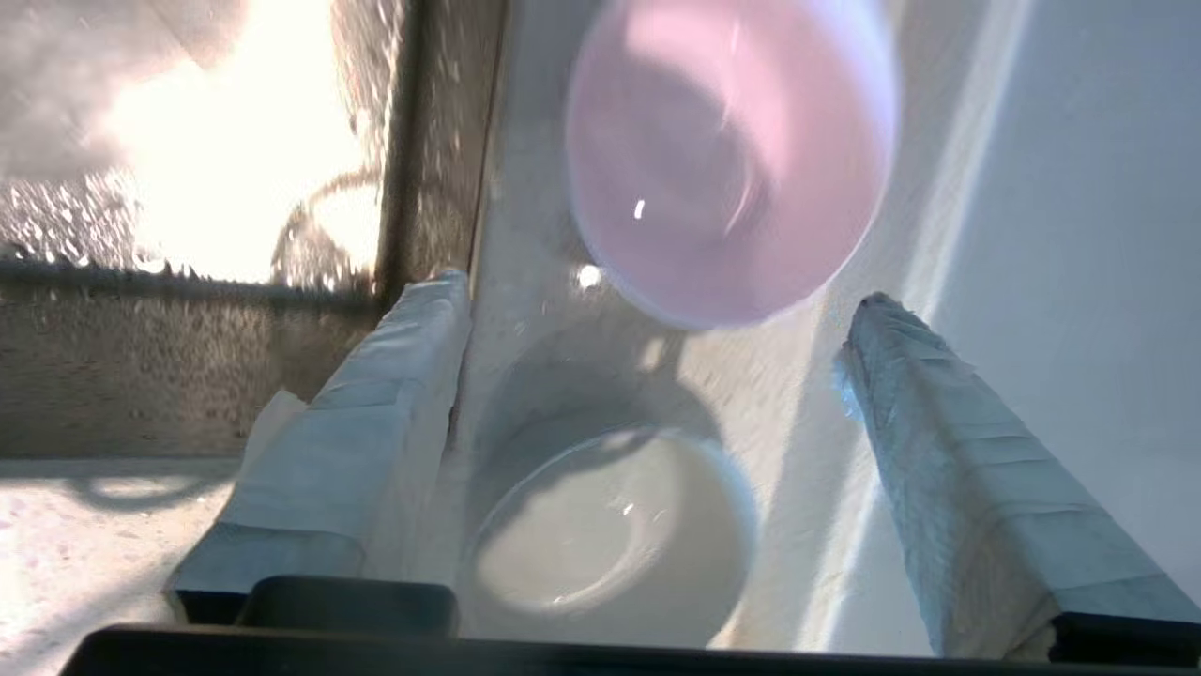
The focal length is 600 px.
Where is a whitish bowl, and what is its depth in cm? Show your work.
Location: (609, 526)
Endpoints: (481, 528), (755, 541)
Span in pixels = sqrt((755 - 481)^2 + (541 - 528)^2) = 274 px
Actual span: about 11.9 cm
Depth = focal length * actual span / span in pixels = 600 * 11.9 / 274 = 26.1 cm
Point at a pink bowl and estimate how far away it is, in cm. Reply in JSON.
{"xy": [727, 160], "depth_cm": 25.2}
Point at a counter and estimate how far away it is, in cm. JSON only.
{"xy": [113, 564], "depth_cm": 20.6}
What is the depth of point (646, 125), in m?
0.240
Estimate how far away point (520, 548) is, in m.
0.253
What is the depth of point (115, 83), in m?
0.334
